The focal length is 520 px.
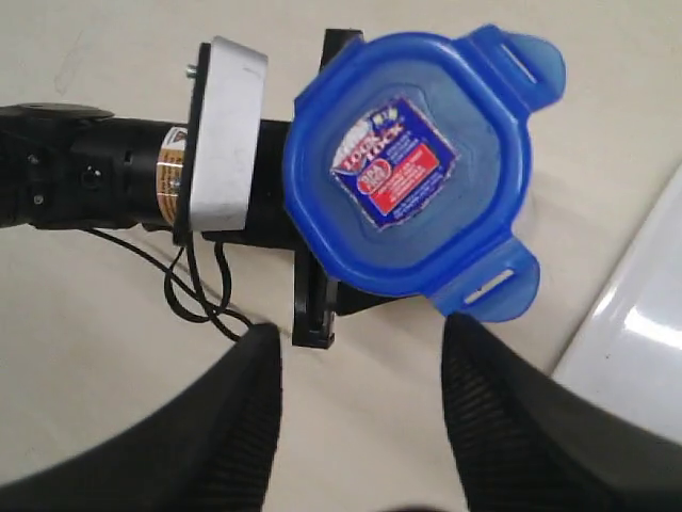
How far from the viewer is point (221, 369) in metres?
0.092

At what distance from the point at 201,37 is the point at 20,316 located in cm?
28.6

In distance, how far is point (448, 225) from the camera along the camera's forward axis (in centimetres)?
18.1

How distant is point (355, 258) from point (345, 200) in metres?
0.023

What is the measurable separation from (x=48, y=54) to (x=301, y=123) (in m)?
0.404

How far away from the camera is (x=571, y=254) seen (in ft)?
1.068

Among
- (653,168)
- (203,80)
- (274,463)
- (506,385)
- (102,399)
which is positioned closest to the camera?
(506,385)

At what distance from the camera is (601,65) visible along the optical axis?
0.338m

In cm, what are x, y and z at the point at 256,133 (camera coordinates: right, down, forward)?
(-3.3, -4.0, 20.8)

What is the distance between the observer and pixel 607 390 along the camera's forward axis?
1.016 feet

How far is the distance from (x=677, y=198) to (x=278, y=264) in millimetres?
257

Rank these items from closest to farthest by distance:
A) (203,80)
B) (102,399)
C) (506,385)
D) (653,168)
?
(506,385) < (203,80) < (653,168) < (102,399)

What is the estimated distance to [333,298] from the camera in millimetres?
260

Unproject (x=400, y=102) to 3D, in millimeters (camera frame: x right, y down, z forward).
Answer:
(22, -48, 192)

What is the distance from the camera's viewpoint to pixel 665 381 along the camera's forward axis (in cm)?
30.1

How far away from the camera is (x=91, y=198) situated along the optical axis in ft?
0.882

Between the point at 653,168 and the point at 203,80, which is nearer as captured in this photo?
the point at 203,80

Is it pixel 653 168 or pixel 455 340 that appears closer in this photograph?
pixel 455 340

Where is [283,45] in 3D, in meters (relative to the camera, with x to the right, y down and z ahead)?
(-0.044, -0.148, 0.413)

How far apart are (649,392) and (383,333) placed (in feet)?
0.519

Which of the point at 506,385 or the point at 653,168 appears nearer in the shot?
the point at 506,385

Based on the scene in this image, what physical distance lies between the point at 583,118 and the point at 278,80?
0.220 metres

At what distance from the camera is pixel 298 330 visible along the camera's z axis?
0.854 ft
